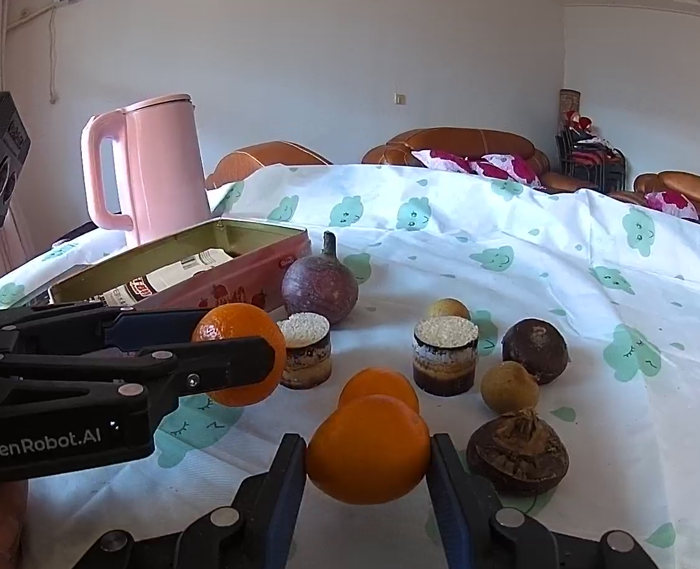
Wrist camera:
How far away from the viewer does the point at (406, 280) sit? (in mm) ~314 mm
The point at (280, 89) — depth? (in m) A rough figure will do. ~2.39 m
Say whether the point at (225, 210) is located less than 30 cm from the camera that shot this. No
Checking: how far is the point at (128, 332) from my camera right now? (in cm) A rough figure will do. ~15 cm
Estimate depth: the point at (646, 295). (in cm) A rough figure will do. ~28 cm
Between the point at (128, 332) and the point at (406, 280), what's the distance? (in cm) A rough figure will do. ~22 cm
